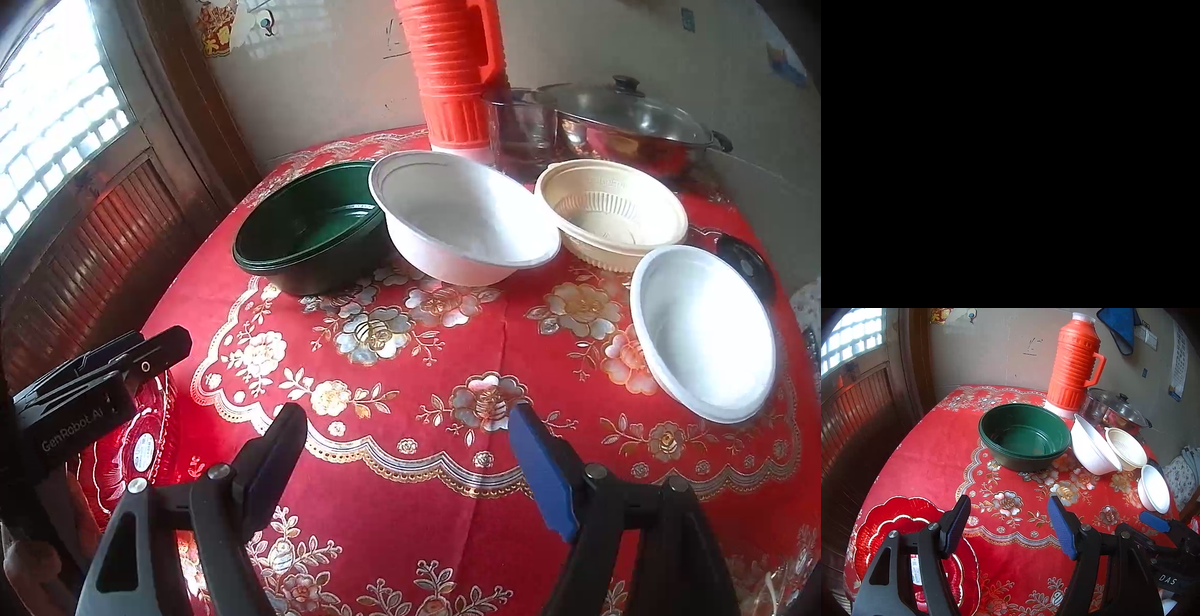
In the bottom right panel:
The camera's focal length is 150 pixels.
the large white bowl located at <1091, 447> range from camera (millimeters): 213
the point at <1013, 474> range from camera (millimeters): 265
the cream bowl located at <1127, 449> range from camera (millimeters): 334
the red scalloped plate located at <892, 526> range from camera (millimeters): 151
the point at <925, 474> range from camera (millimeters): 250
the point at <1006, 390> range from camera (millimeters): 536
